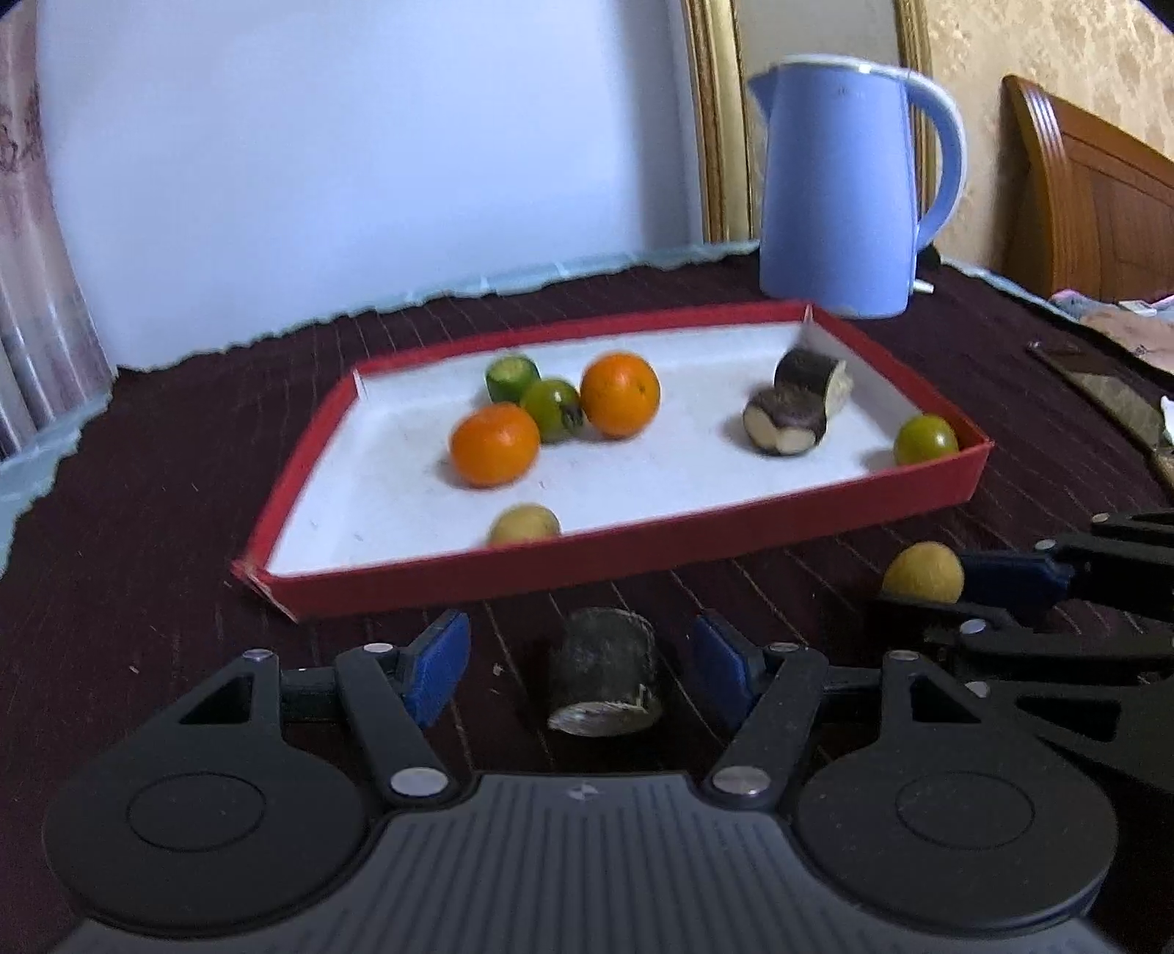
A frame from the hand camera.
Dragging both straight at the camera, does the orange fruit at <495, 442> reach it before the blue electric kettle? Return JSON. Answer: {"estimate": "yes"}
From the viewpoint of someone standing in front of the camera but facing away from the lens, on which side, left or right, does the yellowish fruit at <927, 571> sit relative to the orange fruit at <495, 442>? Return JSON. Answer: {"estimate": "right"}
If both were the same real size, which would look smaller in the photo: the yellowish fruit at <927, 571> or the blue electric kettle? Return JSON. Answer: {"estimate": "the blue electric kettle"}
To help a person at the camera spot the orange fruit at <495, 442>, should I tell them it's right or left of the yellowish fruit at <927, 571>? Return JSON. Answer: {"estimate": "left"}
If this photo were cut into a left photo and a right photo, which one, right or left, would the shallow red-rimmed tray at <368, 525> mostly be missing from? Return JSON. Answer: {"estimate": "right"}
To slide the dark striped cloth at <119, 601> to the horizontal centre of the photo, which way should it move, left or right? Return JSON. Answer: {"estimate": "right"}
